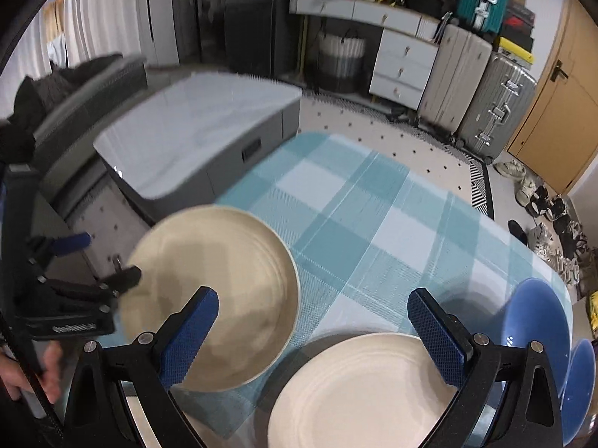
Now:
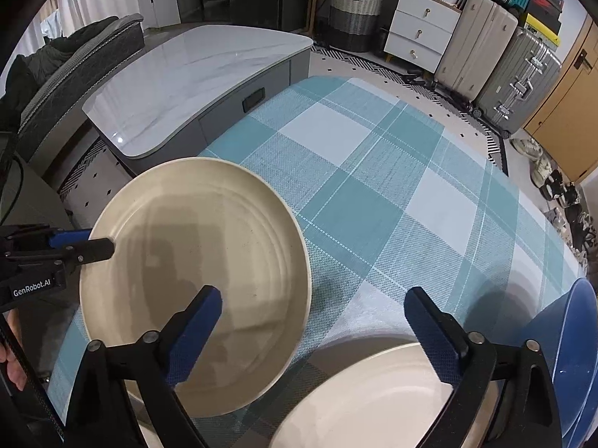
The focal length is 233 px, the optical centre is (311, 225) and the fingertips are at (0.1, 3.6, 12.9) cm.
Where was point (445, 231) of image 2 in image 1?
[406, 255]
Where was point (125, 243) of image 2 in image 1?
[151, 274]
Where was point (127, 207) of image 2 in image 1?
[154, 246]
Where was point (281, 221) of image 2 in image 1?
[278, 251]
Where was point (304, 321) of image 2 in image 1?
[294, 323]
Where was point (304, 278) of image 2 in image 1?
[295, 292]
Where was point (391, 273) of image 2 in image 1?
[360, 287]
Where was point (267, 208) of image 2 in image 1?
[268, 243]
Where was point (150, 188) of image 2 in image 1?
[174, 230]
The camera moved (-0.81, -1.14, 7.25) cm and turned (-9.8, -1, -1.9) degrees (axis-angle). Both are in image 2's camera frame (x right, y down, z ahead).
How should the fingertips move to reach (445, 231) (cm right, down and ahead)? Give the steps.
In image 1: (406, 255)
Lens distortion: too large to triangulate
Depth ~ 19.7 cm
Right of the camera ~ 12.9 cm
Down from the camera ~ 0.5 cm
From the fingertips = (right, down, depth) - fingertips = (12.9, 0.5, 19.7) - (0.1, 3.6, 12.9) = (12.8, -3.1, 6.8) cm
Would the fingertips close on that exact spot? no
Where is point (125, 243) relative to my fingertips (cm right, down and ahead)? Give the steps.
In image 1: (151, 274)
Lens distortion: too large to triangulate
Depth ~ 15.8 cm
Right of the camera ~ -16.6 cm
Down from the camera ~ 1.5 cm
From the fingertips = (right, down, depth) - fingertips = (-16.6, 1.5, 15.8) - (0.1, 3.6, 12.9) = (-16.7, -2.1, 2.9) cm
Would the fingertips close on that exact spot? no
